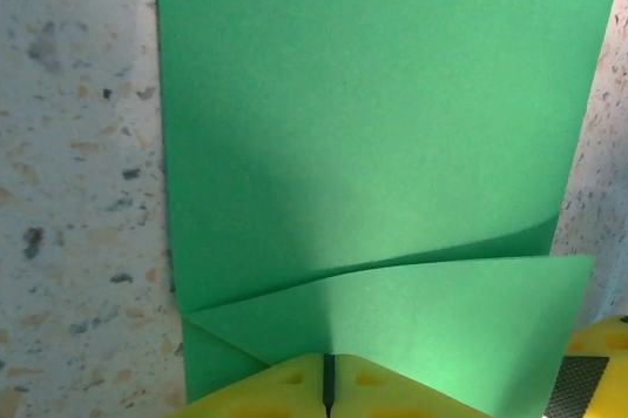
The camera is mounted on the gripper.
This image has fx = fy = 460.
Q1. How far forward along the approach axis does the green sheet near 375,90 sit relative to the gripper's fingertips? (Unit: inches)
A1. about 0.5 in

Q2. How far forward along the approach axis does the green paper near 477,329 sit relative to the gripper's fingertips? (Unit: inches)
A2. about 0.7 in

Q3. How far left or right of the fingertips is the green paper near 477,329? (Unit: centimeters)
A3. 3.5 cm to the right

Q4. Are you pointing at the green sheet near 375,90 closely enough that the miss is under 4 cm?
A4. no

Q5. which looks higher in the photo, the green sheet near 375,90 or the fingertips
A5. the green sheet near 375,90

